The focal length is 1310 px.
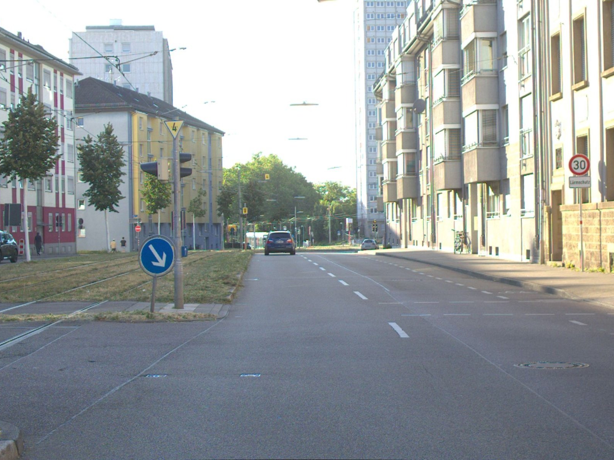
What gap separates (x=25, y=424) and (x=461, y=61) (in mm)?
51845

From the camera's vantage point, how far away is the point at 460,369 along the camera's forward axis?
13676 millimetres

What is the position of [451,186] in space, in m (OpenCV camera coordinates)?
(6.74, -2.02, 61.66)

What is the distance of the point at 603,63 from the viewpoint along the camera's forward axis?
3620 cm

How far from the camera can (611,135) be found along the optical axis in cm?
3552

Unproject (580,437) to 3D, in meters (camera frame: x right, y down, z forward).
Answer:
(1.94, 1.47, 9.36)

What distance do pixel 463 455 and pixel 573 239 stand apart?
33784 mm

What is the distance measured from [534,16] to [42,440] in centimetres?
3855

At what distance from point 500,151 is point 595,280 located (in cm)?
1895

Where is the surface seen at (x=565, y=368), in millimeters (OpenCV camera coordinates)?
(2691, 1433, 13747)

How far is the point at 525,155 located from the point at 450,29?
16485mm

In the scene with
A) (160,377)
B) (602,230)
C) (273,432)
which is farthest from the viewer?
(602,230)

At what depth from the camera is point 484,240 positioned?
57840mm

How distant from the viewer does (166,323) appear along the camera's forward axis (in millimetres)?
20343

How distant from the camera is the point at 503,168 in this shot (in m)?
50.3

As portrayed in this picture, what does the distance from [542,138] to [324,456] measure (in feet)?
121

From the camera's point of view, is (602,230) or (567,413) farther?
(602,230)

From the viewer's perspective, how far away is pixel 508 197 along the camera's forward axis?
51940 mm

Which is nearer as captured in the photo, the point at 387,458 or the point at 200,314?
the point at 387,458

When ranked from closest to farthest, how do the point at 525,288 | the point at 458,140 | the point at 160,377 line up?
the point at 160,377, the point at 525,288, the point at 458,140

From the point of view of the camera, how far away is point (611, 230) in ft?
116

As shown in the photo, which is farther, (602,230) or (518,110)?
(518,110)

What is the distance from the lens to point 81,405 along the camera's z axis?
10.8m
